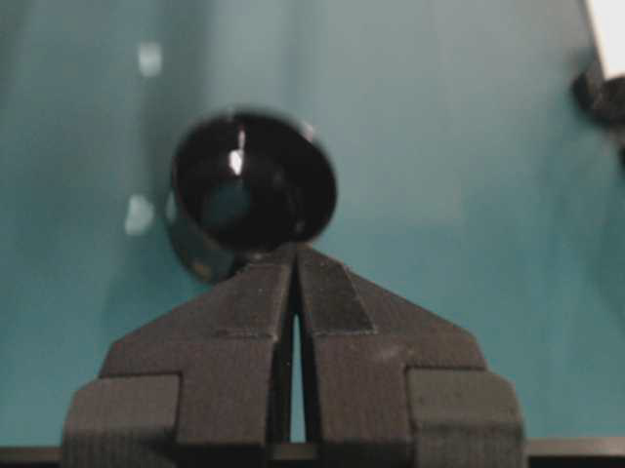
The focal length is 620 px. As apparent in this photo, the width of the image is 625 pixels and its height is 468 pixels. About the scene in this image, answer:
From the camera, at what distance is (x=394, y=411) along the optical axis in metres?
0.089

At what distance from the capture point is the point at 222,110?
0.337 meters

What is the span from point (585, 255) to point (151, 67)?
0.885 ft

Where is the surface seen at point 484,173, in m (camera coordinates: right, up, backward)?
(0.109, 0.034, -0.366)

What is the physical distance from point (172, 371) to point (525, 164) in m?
0.333

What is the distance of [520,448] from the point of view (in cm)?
8.0

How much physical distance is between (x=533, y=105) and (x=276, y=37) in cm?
16.9

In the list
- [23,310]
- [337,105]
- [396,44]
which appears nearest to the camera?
[23,310]

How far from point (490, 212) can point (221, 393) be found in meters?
0.297

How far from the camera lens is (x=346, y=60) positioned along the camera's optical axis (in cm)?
37.1

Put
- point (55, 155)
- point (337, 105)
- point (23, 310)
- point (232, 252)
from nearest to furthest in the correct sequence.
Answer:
point (232, 252)
point (23, 310)
point (55, 155)
point (337, 105)

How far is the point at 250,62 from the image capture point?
353mm

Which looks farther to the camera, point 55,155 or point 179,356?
point 55,155

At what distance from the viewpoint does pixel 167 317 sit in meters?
0.105

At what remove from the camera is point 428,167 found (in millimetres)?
358

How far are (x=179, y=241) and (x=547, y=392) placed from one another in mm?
207

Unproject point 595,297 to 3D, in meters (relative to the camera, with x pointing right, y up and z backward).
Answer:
(0.169, -0.039, -0.355)

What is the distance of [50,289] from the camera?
281 mm

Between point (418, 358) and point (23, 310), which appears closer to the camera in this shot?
point (418, 358)

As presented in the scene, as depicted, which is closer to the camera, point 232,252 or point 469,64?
point 232,252

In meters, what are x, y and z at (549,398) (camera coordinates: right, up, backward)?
(0.130, -0.088, -0.325)

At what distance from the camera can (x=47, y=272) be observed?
28.4cm

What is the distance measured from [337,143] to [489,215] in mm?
97
